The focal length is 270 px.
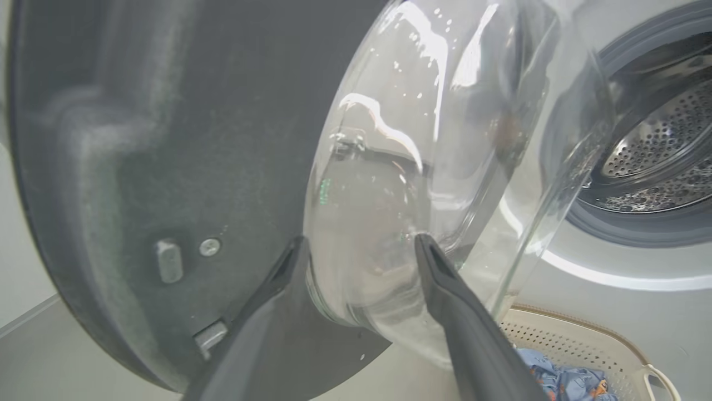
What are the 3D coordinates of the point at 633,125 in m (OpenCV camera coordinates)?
(0.564, -0.139, 0.531)

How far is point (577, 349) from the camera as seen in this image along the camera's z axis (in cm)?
45.0

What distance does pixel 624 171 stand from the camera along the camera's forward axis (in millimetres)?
573

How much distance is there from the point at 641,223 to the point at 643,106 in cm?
29.6

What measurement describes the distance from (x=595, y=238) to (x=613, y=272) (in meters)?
0.077

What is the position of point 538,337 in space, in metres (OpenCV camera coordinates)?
(0.314, 0.251, 0.461)

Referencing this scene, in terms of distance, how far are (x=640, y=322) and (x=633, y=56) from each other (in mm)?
421

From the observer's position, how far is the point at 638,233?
379 millimetres

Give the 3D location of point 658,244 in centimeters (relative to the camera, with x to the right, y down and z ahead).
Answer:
(43.9, 7.5, 37.3)

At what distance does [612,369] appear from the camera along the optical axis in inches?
17.03

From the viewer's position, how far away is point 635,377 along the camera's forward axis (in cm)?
40.4

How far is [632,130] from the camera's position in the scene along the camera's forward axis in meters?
0.536

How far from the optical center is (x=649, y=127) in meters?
0.521

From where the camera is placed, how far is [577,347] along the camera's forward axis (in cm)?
44.9

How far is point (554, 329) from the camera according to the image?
44.7 centimetres
